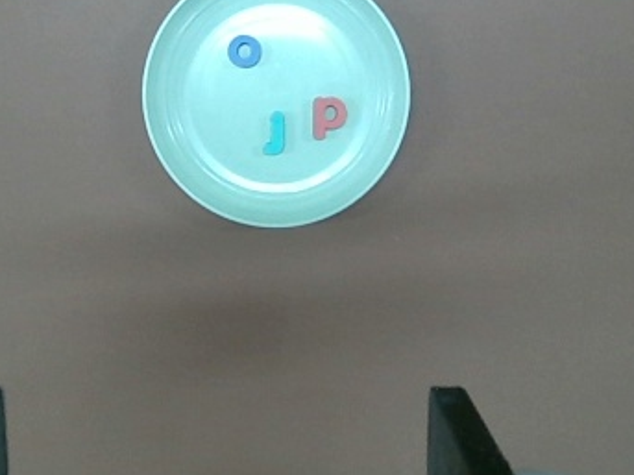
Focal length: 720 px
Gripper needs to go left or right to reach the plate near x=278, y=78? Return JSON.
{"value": "right"}
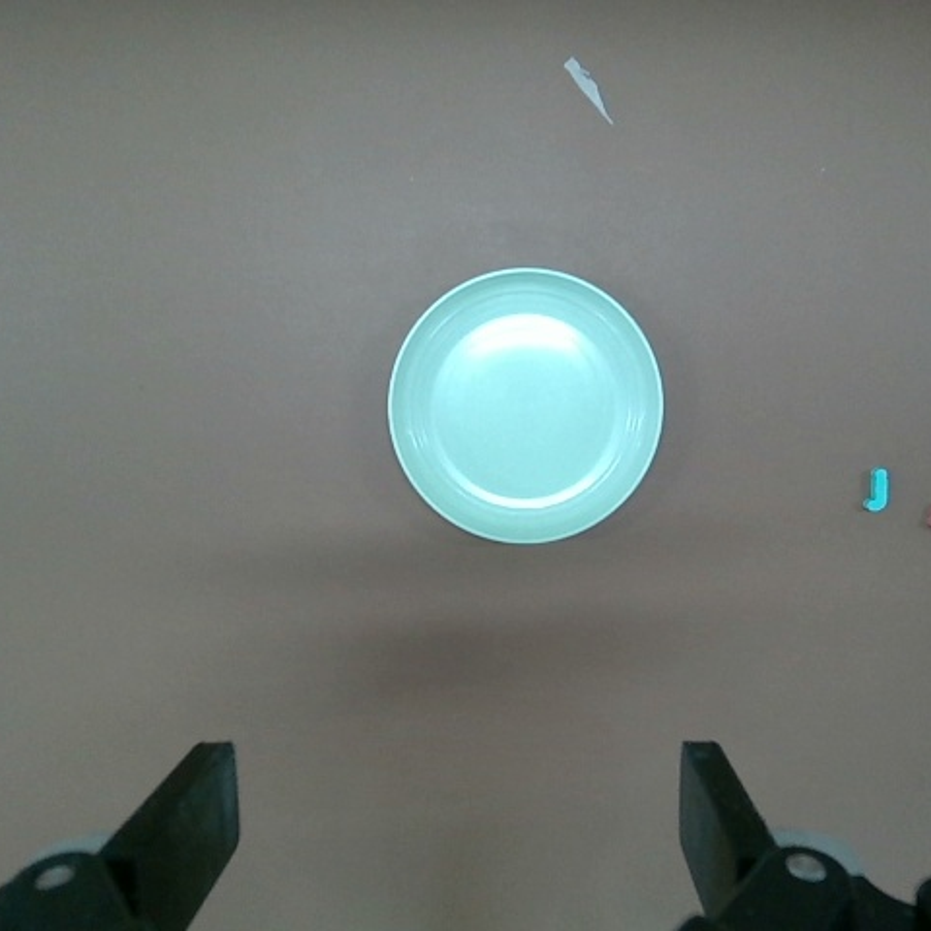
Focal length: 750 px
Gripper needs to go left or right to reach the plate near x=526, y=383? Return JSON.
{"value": "right"}
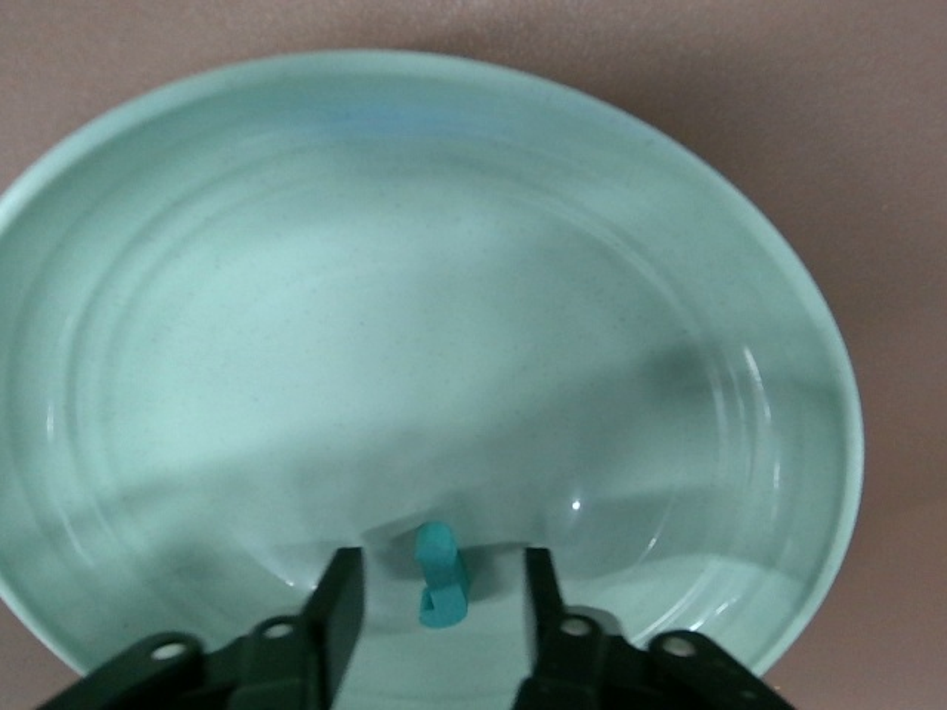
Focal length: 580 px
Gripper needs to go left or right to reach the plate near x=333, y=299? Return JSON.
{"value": "left"}
